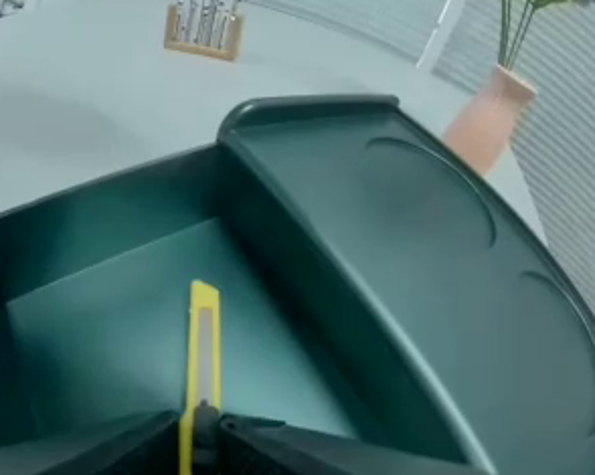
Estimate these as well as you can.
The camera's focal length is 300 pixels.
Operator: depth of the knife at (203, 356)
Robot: 12.3 cm
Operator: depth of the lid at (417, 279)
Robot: 12.0 cm
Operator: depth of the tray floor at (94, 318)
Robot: 12.2 cm
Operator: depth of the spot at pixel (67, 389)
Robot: 9.7 cm
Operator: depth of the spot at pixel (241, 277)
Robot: 16.5 cm
